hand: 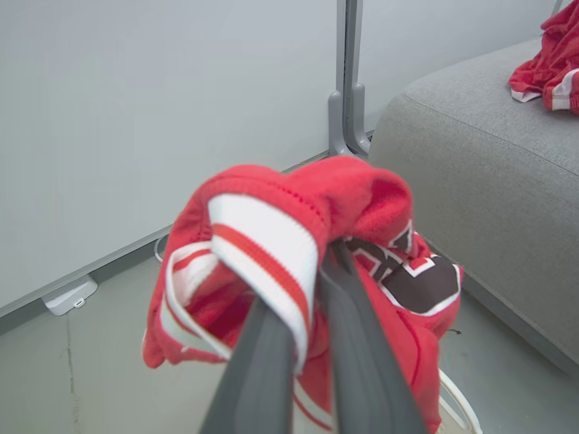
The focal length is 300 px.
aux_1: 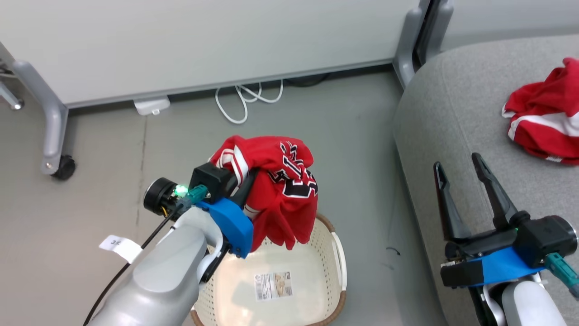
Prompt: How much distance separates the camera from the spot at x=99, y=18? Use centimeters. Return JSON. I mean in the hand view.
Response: {"answer_cm": 41.9}

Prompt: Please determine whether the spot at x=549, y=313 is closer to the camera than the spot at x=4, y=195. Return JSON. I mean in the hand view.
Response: {"answer": true}

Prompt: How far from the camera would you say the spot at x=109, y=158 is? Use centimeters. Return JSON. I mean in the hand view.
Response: {"answer_cm": 53.8}

